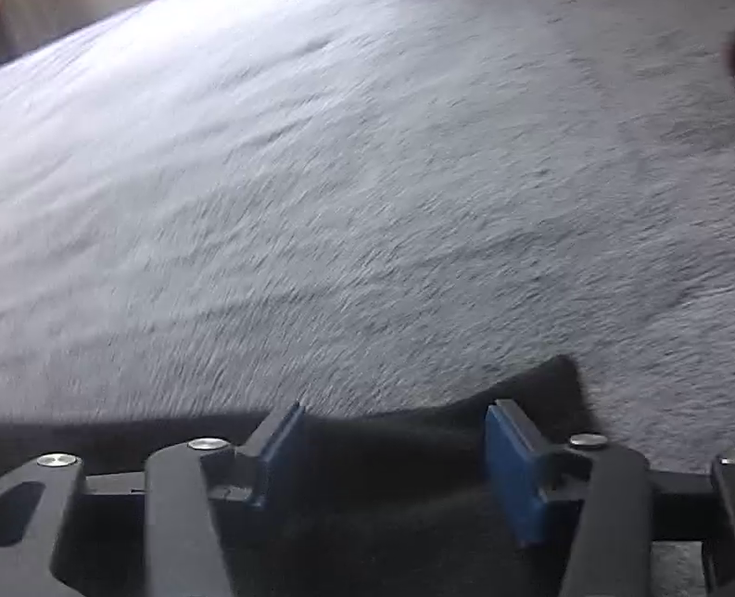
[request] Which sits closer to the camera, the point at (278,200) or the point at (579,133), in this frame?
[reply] The point at (579,133)
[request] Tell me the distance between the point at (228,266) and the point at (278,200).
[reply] Approx. 5.3 centimetres
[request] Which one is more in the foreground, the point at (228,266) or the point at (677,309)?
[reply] The point at (677,309)
